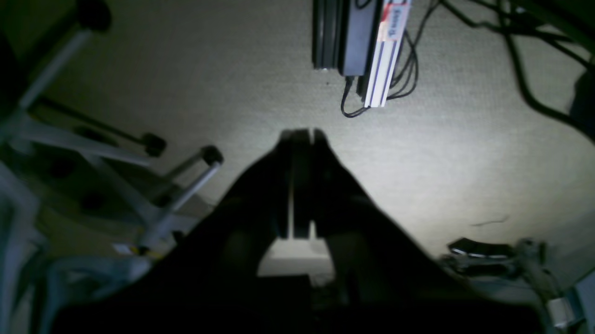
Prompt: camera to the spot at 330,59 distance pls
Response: Maybe 67.0 cm.

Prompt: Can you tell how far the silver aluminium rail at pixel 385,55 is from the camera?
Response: 64.3 cm.

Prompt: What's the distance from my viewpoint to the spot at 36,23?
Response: Approximately 64.0 cm.

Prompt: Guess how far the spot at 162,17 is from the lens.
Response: Roughly 62.8 cm.

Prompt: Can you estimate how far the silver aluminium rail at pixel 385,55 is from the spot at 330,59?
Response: It comes to 14.0 cm.

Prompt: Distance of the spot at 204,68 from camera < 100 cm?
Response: Yes

